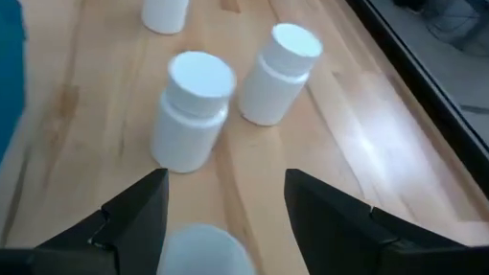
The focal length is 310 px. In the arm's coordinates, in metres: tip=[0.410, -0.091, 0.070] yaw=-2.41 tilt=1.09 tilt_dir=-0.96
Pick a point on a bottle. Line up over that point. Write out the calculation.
Bottle: pixel (192, 114)
Where the gripper would land: (190, 263)
Error right in the picture ~ -0.011 m
Error up in the picture ~ 0.058 m
Picture right, in the arm's axes = (cos(yaw), sin(yaw)) = (cos(-2.41), sin(-2.41)) = (-0.744, -0.668)
Picture up, in the arm's axes = (-sin(yaw), cos(yaw)) = (0.668, -0.744)
Move = error right * picture right + error up * picture up = -0.011 * (-0.744, -0.668) + 0.058 * (0.668, -0.744) = (0.047, -0.036) m
New position = tip + move = (0.410, -0.091) + (0.047, -0.036) = (0.457, -0.127) m
Distance to move = sqrt(0.047**2 + (-0.036)**2) = 0.059 m
Lined up already (within 0.02 m)? 0.059 >= 0.02, so no
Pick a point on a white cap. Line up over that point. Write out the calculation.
White cap: pixel (202, 80)
Where the gripper would land: (190, 263)
Error right in the picture ~ -0.009 m, after correcting for the viewing angle (in raw pixels, the point is right of the landing spot)
Error up in the picture ~ 0.068 m
Picture right, in the arm's axes = (cos(yaw), sin(yaw)) = (cos(-2.41), sin(-2.41)) = (-0.744, -0.668)
Picture up, in the arm's axes = (-sin(yaw), cos(yaw)) = (0.668, -0.744)
Move = error right * picture right + error up * picture up = -0.009 * (-0.744, -0.668) + 0.068 * (0.668, -0.744) = (0.052, -0.045) m
New position = tip + move = (0.410, -0.091) + (0.052, -0.045) = (0.462, -0.136) m
Distance to move = sqrt(0.052**2 + (-0.045)**2) = 0.069 m
Lined up already (within 0.02 m)? 0.069 >= 0.02, so no
